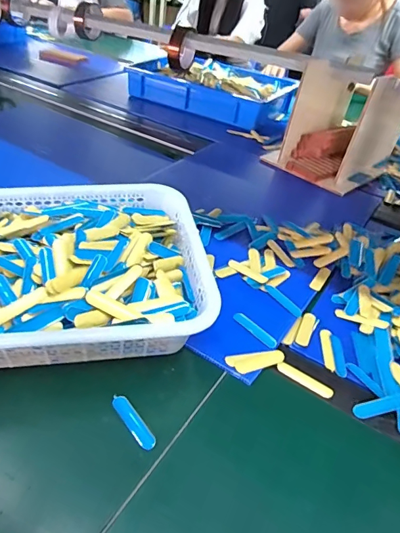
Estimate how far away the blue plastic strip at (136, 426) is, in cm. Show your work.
Opposite edges: (115, 395), (152, 449)
True size ≈ 6.3 cm
Apparent size = sqrt((152 - 115)^2 + (449 - 395)^2) = 65 px
Focal length ≈ 410 px
Distance from the camera = focal length * true size / apparent size = 410 * 6.3 / 65 = 39.7 cm
